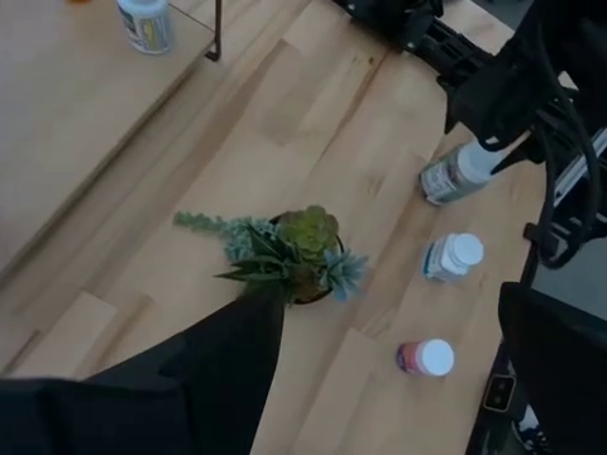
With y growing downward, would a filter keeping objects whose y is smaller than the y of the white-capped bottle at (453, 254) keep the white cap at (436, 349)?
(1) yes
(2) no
(2)

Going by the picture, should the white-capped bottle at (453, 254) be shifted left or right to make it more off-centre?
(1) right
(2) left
(1)

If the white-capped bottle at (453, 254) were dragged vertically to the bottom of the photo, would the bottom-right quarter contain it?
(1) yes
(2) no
(1)

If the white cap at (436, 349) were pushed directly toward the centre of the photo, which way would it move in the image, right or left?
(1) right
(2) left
(2)

